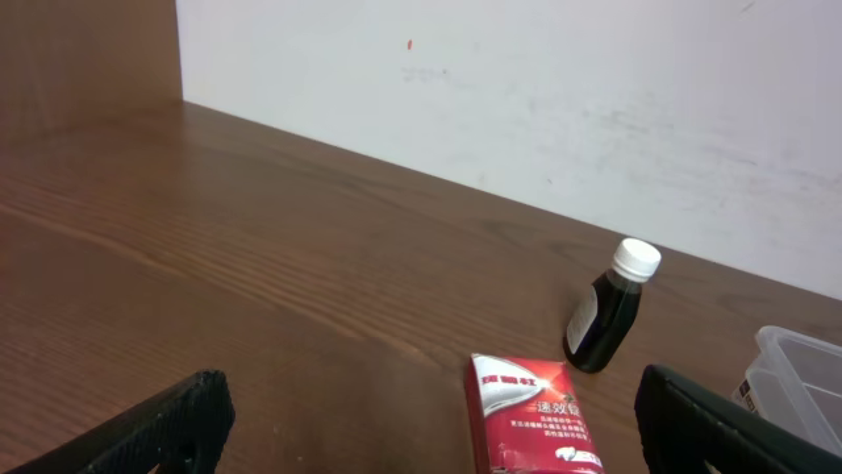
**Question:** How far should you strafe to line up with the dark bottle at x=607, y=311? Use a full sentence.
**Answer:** I need to move sideways to line up with the dark bottle at x=607, y=311, and the move is 14.1 cm to the right.

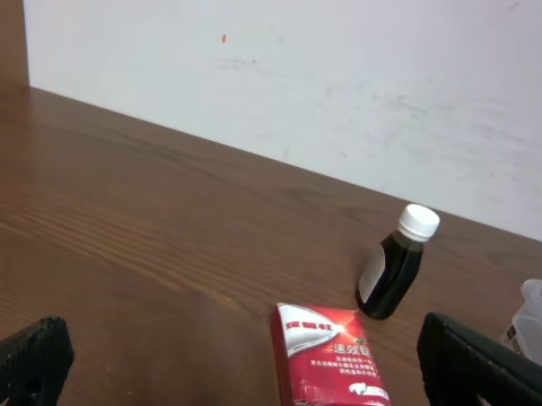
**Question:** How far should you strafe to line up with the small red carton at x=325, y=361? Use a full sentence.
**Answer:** I need to move sideways to line up with the small red carton at x=325, y=361, and the move is 6.3 cm to the right.

